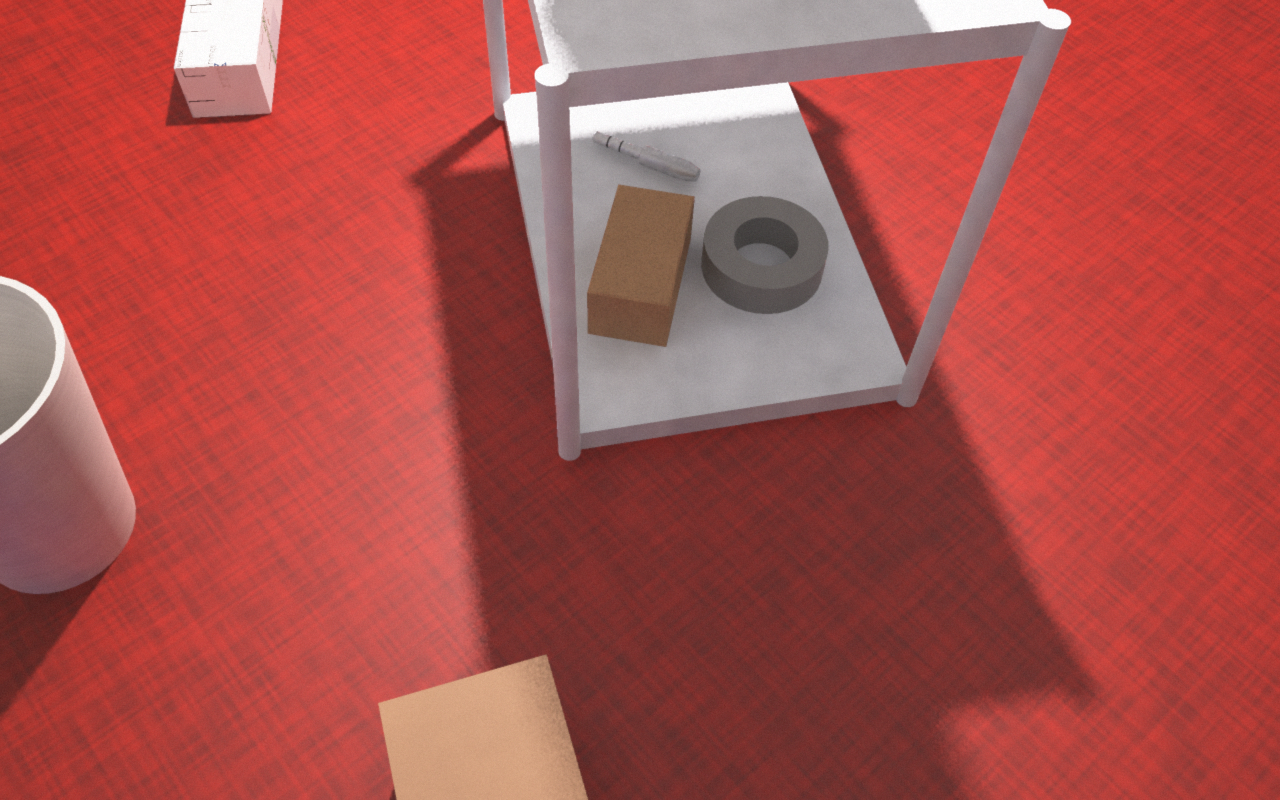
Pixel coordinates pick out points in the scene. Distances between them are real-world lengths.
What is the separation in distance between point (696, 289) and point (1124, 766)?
282 mm

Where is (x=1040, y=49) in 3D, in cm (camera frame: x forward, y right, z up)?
(36.5, 13.1, 11.5)

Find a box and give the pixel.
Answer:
(640, 265)

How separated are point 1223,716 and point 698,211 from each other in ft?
1.096

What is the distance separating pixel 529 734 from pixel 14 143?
46.8 cm

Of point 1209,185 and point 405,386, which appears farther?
point 1209,185

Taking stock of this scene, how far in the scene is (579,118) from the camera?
624 millimetres

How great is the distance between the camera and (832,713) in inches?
17.66

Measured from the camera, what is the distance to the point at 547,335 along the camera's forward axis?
0.550 m

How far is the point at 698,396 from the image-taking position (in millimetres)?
519

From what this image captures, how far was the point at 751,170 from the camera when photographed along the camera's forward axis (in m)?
0.604

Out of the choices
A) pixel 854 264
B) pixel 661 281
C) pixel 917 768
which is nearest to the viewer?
pixel 917 768

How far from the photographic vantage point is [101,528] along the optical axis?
0.457m

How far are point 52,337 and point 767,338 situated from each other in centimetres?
30.7

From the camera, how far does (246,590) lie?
47.2 centimetres

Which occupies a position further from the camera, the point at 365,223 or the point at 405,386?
the point at 365,223

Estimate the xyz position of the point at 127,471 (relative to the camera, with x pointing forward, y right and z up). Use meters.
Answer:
(0.503, -0.231, -0.032)

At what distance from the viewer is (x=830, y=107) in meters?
0.655
